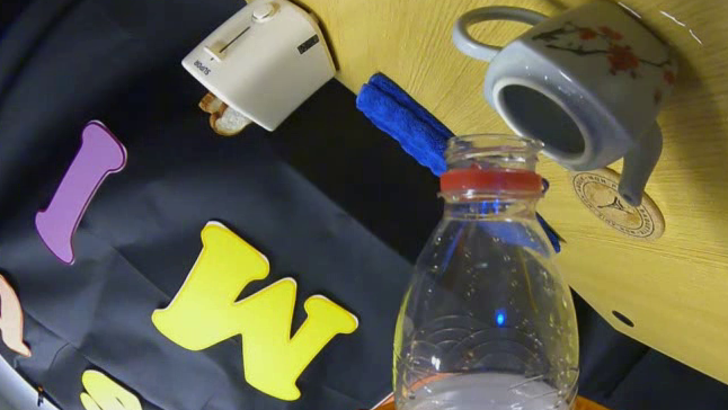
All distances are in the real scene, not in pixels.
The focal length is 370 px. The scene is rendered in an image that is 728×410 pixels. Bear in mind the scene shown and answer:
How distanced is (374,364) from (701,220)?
65.8 centimetres

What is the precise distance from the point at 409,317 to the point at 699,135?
0.197 metres

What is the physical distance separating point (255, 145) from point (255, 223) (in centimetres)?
15.4

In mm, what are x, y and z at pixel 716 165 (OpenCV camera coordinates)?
(202, -38, 135)

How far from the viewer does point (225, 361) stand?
68.0 centimetres

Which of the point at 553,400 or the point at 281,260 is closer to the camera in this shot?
the point at 553,400

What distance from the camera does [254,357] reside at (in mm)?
675

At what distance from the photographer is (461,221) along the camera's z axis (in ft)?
0.323

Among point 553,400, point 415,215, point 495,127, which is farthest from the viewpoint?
point 415,215

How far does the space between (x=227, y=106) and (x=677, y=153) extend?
0.651 meters

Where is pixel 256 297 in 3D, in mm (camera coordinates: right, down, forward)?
(-219, 190, 655)

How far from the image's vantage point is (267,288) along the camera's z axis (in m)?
0.653

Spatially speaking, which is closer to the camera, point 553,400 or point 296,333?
point 553,400

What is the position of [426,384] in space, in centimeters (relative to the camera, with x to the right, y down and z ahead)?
(1.5, 5.8, 9.0)

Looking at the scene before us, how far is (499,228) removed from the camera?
0.094m

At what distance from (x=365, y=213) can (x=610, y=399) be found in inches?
32.28

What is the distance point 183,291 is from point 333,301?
1.042ft

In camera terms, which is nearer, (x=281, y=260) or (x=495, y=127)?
(x=495, y=127)

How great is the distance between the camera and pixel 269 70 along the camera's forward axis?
0.533 m

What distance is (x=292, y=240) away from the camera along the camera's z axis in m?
0.643

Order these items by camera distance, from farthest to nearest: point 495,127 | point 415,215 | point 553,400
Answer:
point 415,215 > point 495,127 > point 553,400

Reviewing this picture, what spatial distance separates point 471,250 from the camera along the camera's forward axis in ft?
0.309

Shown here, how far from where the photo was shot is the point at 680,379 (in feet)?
1.674
